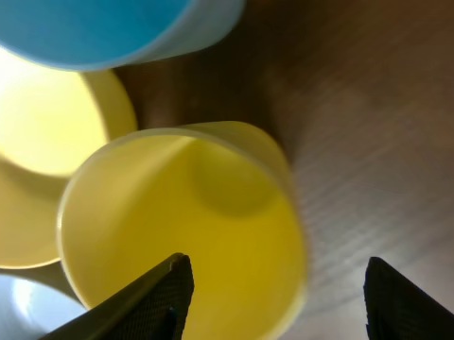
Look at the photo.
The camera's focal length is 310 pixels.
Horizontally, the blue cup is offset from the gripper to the left.
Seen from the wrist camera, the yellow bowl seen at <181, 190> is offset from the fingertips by 4.9 centimetres left.
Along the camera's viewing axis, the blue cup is 9.5 centimetres out.
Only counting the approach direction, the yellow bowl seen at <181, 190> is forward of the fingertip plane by 7.0 centimetres.
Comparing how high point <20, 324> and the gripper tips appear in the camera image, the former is lower.
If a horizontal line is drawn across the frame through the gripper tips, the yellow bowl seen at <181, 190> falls above it.
